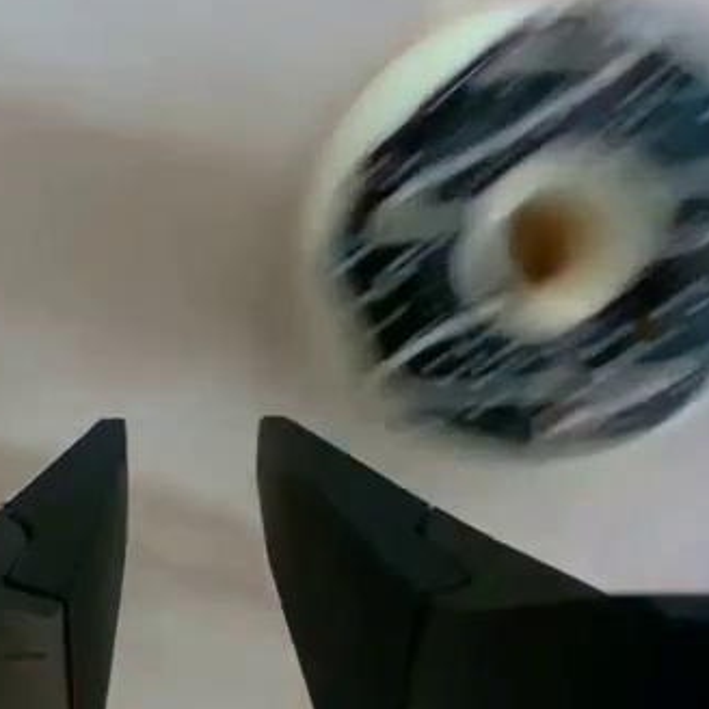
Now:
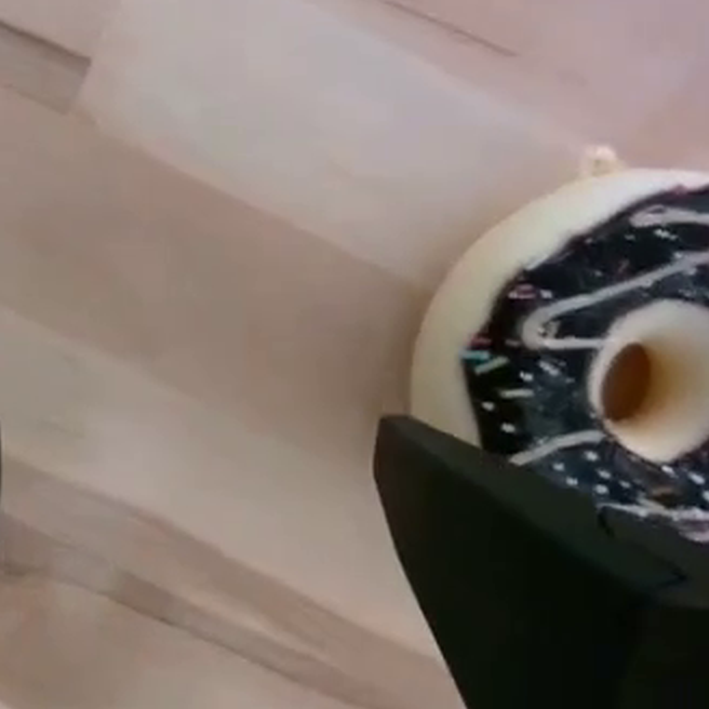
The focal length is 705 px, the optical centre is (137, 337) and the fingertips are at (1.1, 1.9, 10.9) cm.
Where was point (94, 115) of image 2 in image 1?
out of view
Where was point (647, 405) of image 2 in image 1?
[568, 257]
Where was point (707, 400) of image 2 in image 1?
[619, 247]
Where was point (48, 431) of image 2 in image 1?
out of view
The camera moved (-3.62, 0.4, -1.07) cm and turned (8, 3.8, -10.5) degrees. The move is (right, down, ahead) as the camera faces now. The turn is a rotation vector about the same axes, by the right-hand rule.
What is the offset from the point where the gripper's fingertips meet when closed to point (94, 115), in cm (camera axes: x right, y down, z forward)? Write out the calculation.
Same point in image 1: out of view, so can't triangulate
Depth ≈ 15.6 cm
Right of the camera = (x - centre x) × depth / focal length = (94 - 137) × 15.6 / 705 = -1.0 cm
Down from the camera = (y - centre y) × depth / focal length = (115 - 337) × 15.6 / 705 = -4.9 cm
From the fingertips = (right, down, depth) - fingertips = (-1.0, -4.9, 15.6) - (1.1, 1.9, 10.9) = (-2.1, -6.8, 4.7) cm
Would closing now pinch that exact spot? no
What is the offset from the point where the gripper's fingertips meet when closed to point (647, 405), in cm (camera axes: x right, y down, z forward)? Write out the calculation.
Same point in image 1: (568, 257)
Lens distortion: small
With the camera's turn undone = (568, 257) rotated by (-8, -3.8, 10.5) degrees = (505, 429)
Parallax in x = 505 - 647 = -142 px
Pixels from centre = 505 - 137 = 368 px
Depth = (focal length × move right - pixels from centre × move ahead) / parallax = (705 × (-3.62) - 368 × (-1.07)) / (-142) = (-2552.1 - (-393.76)) / (-142) = -2158.34 / (-142) = 15.2 cm
Right of the camera ≈ 11.2 cm
Down from the camera ≈ 1.5 cm
From the fingertips = (right, down, depth) - fingertips = (11.2, 1.5, 15.2) - (1.1, 1.9, 10.9) = (10.1, -0.4, 4.3) cm
Would closing now pinch that exact spot? no
